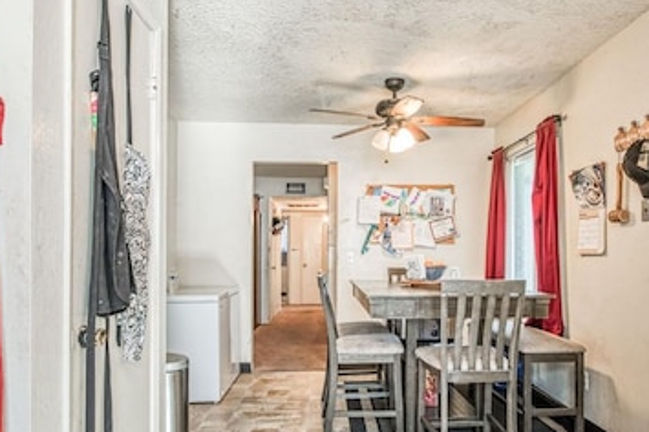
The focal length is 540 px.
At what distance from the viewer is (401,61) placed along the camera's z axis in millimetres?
3513

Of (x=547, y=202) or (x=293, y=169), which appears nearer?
(x=547, y=202)

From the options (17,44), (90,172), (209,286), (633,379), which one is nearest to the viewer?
(17,44)

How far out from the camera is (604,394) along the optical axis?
2.91 metres

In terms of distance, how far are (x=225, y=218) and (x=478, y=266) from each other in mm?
2475

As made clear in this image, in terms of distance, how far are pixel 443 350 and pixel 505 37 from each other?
1835 mm

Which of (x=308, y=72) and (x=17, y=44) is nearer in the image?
(x=17, y=44)

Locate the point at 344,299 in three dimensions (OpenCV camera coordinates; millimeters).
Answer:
(222, 819, 5289)

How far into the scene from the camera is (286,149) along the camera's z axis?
5.28 meters

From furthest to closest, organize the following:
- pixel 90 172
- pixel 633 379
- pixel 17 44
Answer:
pixel 633 379 → pixel 90 172 → pixel 17 44

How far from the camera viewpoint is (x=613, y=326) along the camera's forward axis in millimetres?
2830

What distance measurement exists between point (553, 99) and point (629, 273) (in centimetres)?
159

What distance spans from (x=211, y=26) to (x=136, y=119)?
1.31 meters

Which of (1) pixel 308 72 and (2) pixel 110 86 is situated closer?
(2) pixel 110 86

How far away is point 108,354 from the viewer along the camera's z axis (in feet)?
5.74

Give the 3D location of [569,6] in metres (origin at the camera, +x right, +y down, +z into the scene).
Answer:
(1.24, -1.06, 2.59)

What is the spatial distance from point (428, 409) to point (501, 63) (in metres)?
2.43

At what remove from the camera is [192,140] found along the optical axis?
5.32 meters

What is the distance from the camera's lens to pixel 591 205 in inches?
121

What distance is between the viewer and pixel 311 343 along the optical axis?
654 cm

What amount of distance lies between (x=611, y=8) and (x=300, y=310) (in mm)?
8584

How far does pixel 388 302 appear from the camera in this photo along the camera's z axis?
2.83 metres

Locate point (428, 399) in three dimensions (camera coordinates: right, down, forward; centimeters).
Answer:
(77, 134, 381)
